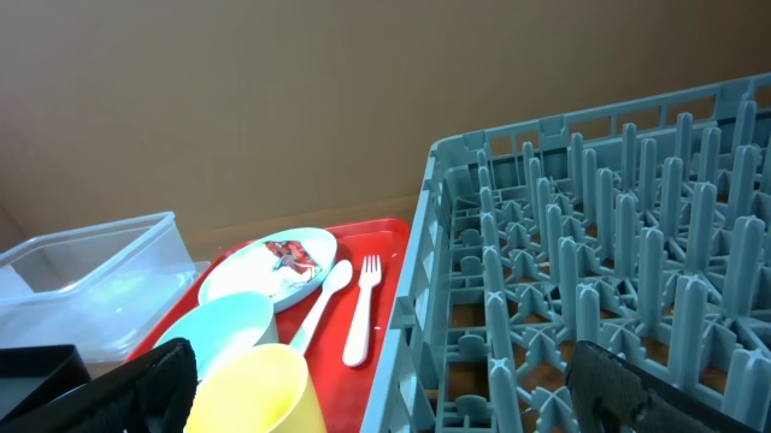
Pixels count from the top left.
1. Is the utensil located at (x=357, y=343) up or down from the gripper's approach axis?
down
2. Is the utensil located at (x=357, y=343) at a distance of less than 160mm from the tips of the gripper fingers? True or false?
False
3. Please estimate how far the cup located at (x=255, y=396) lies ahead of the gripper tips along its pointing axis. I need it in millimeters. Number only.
122
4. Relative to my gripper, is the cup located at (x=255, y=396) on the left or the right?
left
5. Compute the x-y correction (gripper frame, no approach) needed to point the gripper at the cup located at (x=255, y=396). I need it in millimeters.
left by 89; down by 158
